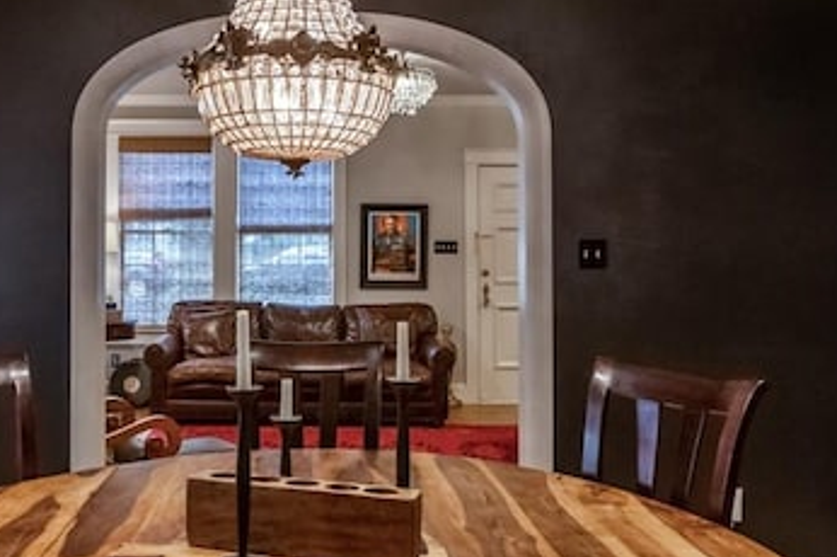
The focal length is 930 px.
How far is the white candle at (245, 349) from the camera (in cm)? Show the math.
Edges: (244, 309), (245, 389)
Real size ≈ 11.7 cm
Size in pixels = √((245 - 244)² + (389 - 309)²) = 80 px
Distance = focal length × real size / size in pixels = 930 × 11.7 / 80 = 136.0 cm
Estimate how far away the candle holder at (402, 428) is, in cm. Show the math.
Edges: (403, 380), (400, 488)
Real size ≈ 19.1 cm
Size in pixels = √((403 - 400)² + (488 - 380)²) = 108 px
Distance = focal length × real size / size in pixels = 930 × 19.1 / 108 = 164.5 cm
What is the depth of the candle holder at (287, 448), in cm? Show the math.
Edges: (286, 417), (291, 477)
Real size ≈ 9.7 cm
Size in pixels = √((291 - 286)² + (477 - 417)²) = 60 px
Distance = focal length × real size / size in pixels = 930 × 9.7 / 60 = 150.3 cm
